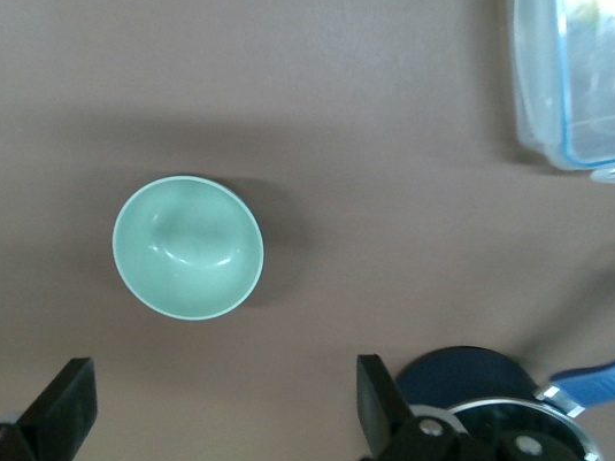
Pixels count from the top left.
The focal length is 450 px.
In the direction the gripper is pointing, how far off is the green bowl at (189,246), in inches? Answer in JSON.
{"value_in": 11.1}
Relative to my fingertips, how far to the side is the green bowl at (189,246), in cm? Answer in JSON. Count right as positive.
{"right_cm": -5.4}
